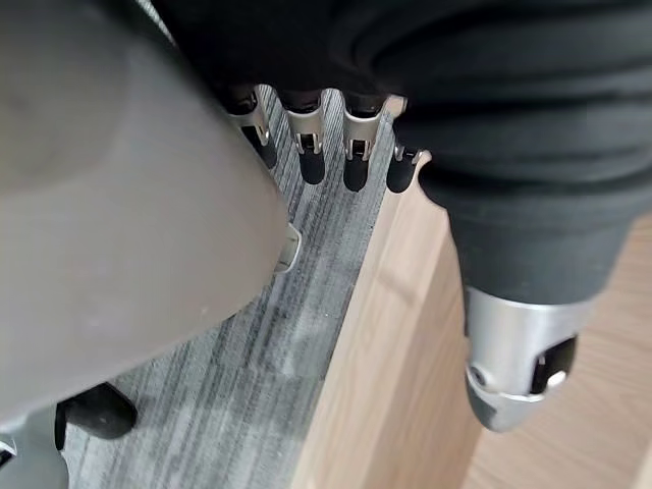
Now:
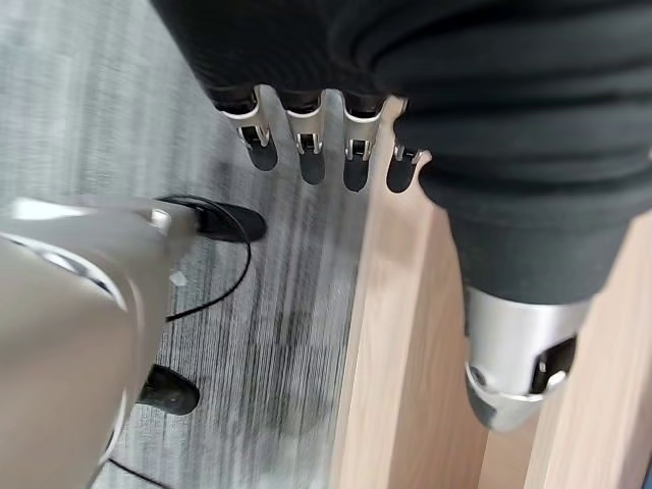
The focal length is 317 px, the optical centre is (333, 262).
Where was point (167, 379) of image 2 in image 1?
[102, 395]
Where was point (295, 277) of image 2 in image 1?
[281, 292]
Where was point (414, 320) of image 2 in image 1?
[408, 362]
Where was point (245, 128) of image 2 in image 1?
on the gripper
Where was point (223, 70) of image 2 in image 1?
on the gripper
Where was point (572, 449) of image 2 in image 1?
out of view
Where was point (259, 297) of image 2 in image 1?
hidden
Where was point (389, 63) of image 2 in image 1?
on the gripper
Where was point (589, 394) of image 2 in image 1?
out of view
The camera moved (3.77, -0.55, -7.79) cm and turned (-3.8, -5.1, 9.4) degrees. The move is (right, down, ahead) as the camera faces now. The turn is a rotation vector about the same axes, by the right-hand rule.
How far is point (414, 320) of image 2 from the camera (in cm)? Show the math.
Match in image 1: (408, 362)
Lens distortion: small
With the camera's turn undone = (408, 362) rotated by (3.8, 5.1, -9.4) degrees = (451, 326)
Parallax in x = 451 - 414 = 37 px
Pixels from centre = 451 - 333 = 118 px
Depth = (focal length * move right - pixels from centre * move ahead) / parallax = (317 * 3.77 - 118 * (-7.79)) / 37 = (1195.09 - (-919.22)) / 37 = 2114.31 / 37 = 57.1 cm
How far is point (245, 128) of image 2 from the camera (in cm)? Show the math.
Match in image 1: it moves with the camera, so can't triangulate
Depth ≈ 14.8 cm
